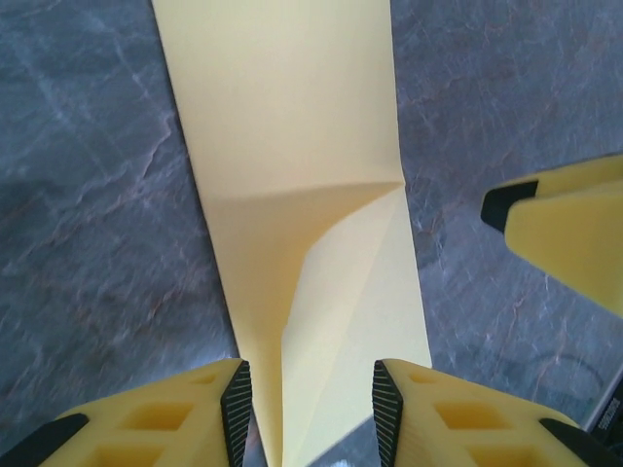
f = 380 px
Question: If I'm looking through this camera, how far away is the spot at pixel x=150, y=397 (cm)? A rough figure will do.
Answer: approximately 7cm

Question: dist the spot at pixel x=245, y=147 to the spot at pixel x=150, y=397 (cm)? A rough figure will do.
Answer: approximately 8cm

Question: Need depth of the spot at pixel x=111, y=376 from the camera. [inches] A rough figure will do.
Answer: approximately 4in

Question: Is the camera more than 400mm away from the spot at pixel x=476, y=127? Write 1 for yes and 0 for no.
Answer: 0

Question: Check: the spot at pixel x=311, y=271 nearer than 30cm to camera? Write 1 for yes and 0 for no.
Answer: 1

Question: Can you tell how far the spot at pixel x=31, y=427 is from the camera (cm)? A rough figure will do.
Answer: approximately 9cm

